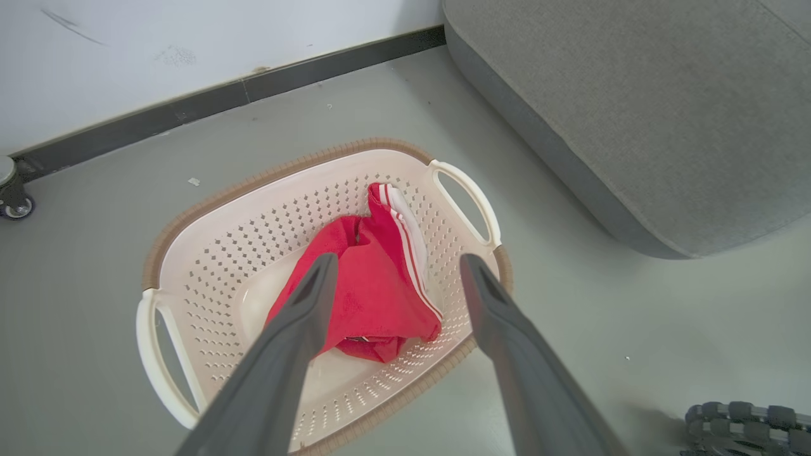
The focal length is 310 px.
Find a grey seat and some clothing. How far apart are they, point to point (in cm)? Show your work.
Grey seat: pixel (634, 114), depth: about 35.6 cm
Clothing: pixel (371, 287), depth: about 32.9 cm
Gap in the image plane: about 36.1 cm
Depth gap = 35.6 - 32.9 = 2.7 cm
Total distance = sqrt(gap in the image plane^2 + depth gap^2) = sqrt(36.1^2 + 2.7^2) = 36.2 cm
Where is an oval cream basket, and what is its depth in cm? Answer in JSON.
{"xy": [265, 180], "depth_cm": 29.5}
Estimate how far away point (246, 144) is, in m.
0.49
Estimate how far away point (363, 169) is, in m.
0.36
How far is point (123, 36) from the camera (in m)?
0.35
